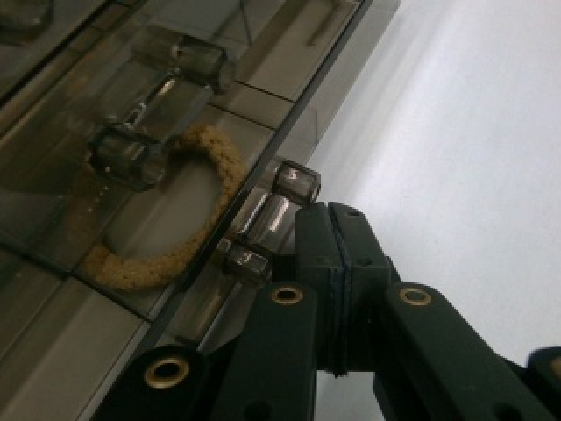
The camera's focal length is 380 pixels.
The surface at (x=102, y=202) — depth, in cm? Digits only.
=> 7.8
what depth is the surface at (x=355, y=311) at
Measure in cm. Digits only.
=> 7.5
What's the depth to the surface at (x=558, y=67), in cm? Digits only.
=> 14.0
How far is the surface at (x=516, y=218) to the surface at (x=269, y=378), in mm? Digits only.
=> 103
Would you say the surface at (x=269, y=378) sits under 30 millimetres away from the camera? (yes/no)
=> No
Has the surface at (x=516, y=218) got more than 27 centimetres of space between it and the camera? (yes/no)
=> No
